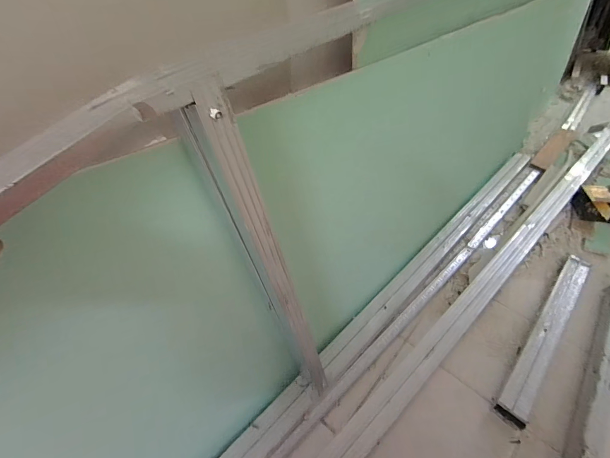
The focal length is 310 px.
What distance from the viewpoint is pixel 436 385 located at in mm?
749

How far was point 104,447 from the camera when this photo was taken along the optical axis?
0.422m

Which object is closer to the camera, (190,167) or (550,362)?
(190,167)

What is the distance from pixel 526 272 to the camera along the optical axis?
102.1 centimetres

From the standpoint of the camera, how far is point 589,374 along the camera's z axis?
29.77 inches

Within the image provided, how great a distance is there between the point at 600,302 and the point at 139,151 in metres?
1.300

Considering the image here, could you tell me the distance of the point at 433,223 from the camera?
3.606ft

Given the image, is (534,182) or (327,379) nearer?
(327,379)

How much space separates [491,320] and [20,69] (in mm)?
1116

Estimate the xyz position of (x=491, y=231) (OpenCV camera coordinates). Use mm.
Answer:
(703, 9, 1164)

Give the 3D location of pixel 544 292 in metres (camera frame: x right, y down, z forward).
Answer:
(0.746, 0.197, 0.962)

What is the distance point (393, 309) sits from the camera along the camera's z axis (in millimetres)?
859

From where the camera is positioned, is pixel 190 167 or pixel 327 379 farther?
pixel 327 379

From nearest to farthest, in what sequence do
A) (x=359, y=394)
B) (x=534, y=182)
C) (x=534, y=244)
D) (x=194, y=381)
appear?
(x=194, y=381) → (x=359, y=394) → (x=534, y=244) → (x=534, y=182)

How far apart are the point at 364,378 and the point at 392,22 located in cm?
111.3

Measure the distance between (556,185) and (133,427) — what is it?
62.96 inches

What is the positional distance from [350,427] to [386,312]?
30.5cm

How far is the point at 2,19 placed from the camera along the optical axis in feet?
1.153

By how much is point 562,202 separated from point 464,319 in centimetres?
75.4

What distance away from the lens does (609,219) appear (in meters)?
1.140

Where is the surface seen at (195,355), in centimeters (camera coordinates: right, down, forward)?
(-18.8, 21.8, 53.2)

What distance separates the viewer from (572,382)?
29.65 inches

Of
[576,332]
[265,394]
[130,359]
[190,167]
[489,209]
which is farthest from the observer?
[489,209]
